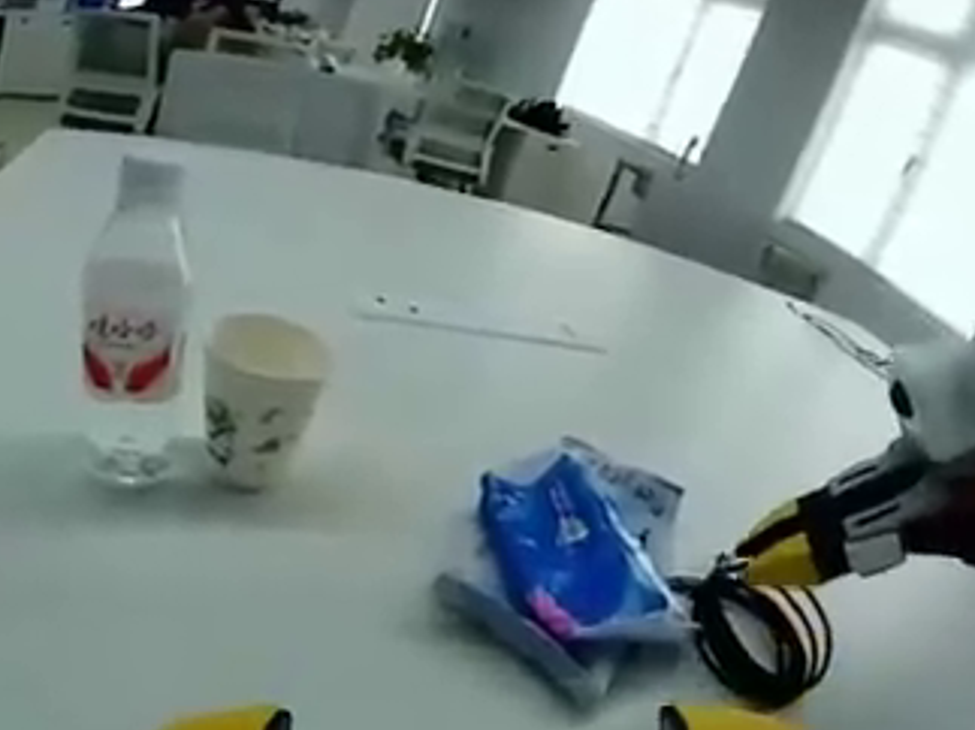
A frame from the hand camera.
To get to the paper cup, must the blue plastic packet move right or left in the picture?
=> left
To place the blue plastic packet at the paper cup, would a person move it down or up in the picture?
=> up
